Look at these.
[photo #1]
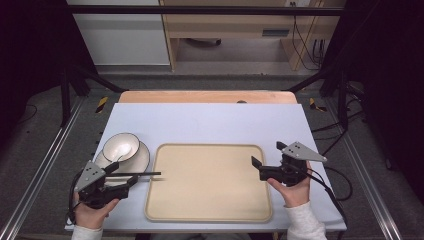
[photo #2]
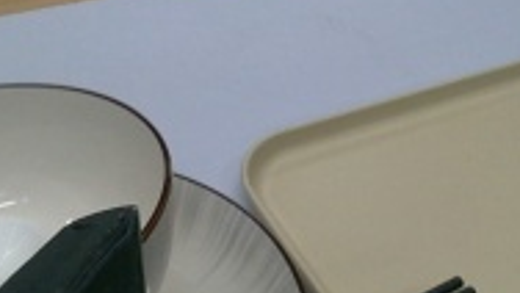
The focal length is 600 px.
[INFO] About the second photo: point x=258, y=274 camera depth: 215mm
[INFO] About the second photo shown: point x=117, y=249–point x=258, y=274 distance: 135mm
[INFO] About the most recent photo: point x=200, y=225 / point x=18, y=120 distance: 76mm
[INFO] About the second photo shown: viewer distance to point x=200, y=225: 236mm
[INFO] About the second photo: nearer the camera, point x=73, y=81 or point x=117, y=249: Point x=117, y=249
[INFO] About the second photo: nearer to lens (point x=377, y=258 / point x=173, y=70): Point x=377, y=258
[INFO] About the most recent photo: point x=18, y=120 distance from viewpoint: 220mm
